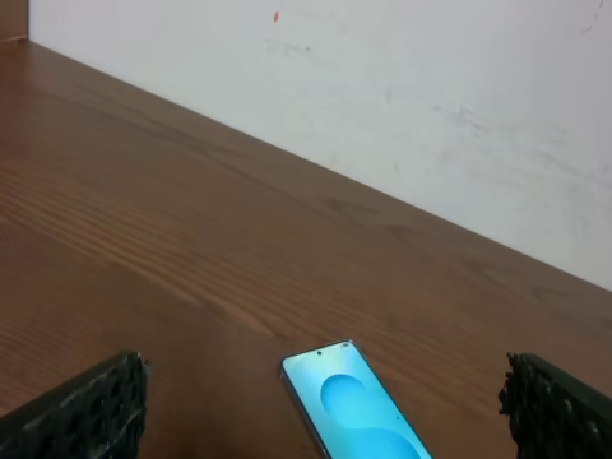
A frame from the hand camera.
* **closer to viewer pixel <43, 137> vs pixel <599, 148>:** pixel <43, 137>
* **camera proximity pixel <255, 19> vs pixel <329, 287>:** pixel <329, 287>
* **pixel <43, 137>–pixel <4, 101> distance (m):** 0.083
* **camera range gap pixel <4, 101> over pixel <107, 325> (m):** 0.187
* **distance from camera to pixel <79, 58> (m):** 0.630
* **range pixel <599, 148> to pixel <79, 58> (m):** 0.751
